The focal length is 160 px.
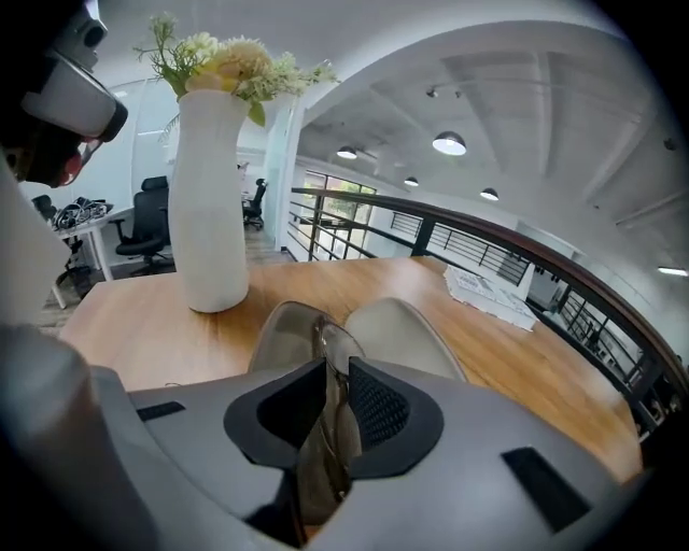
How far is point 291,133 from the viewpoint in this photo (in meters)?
1.77

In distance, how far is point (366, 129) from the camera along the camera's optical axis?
3.68 meters

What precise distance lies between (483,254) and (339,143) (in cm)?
594.9

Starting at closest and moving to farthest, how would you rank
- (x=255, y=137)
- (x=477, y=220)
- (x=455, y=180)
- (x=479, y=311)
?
(x=479, y=311) → (x=477, y=220) → (x=255, y=137) → (x=455, y=180)

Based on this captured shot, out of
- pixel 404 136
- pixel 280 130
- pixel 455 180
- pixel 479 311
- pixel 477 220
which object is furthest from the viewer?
pixel 455 180

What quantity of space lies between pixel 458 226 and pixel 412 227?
6.90m

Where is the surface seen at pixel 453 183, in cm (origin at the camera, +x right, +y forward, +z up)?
(392.8, 465.3, 324.5)

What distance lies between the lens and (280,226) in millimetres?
2474

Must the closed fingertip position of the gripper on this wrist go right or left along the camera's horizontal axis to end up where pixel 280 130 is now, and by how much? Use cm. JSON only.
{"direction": "left", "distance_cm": 97.2}

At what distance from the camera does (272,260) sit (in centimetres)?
232.9

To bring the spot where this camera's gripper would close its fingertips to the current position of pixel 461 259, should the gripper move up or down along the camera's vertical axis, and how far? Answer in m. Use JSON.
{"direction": "up", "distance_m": 0.620}

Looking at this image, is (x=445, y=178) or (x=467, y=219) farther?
(x=445, y=178)

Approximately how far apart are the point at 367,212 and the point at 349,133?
11.893 ft

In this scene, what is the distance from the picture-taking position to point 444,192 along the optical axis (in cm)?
508.8

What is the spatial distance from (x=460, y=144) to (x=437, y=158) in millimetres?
3922

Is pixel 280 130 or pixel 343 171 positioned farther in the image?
pixel 343 171

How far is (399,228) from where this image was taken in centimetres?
728.2

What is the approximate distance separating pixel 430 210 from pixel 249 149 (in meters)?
4.91

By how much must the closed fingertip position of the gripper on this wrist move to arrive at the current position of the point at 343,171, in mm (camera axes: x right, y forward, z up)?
(53, 4865, 3561)

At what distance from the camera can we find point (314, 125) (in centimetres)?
350.8

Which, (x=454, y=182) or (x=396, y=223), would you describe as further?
(x=396, y=223)

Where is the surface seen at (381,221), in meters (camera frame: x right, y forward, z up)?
(1.864, 7.448, 2.582)

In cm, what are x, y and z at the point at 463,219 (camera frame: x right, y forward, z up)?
(52.2, 58.9, 24.3)

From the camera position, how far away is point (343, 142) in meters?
4.25

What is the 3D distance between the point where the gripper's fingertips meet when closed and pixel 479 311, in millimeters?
388

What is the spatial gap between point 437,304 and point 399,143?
5871 millimetres

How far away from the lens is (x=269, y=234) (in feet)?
9.69
